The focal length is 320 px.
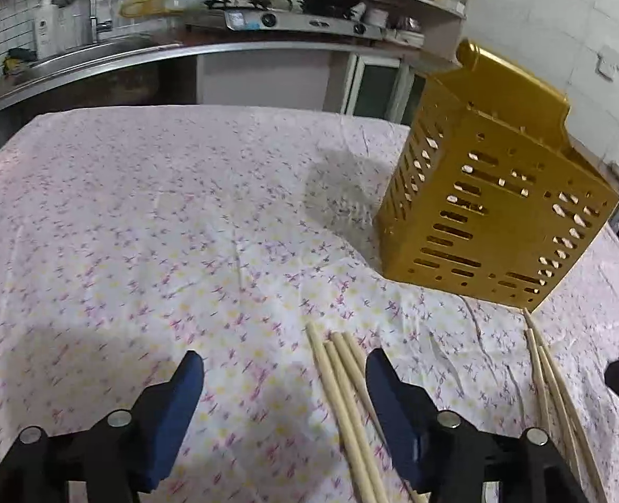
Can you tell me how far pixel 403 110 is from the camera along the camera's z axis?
135.9 centimetres

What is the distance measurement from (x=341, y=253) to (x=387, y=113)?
1375 mm

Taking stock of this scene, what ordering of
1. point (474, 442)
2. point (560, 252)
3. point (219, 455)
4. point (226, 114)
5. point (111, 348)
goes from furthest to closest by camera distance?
point (226, 114), point (560, 252), point (111, 348), point (219, 455), point (474, 442)

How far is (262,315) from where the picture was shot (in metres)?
0.183

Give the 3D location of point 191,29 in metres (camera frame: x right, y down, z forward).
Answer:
(-0.406, -0.824, 0.921)

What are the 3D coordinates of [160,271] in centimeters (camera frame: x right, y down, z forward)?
(-9.4, 1.2, 19.0)

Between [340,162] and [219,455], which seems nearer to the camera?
[219,455]

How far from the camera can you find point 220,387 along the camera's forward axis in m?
0.149

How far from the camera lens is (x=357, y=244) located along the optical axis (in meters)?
0.239

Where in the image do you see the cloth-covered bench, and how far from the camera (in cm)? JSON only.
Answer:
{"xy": [127, 257], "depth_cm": 19.2}

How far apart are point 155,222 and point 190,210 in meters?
0.029

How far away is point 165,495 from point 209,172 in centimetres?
24.5

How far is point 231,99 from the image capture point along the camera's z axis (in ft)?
3.022

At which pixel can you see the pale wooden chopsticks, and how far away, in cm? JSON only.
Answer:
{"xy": [357, 445], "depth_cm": 14.1}

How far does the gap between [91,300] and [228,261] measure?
0.094 meters

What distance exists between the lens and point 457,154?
162 millimetres

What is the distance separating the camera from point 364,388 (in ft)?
0.530

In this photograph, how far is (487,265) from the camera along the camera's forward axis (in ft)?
0.693

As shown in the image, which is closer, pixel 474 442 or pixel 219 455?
pixel 474 442
